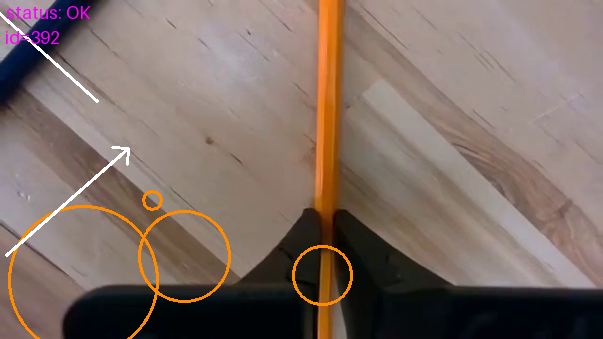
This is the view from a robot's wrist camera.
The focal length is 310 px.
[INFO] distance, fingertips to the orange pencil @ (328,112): 4.0 centimeters.
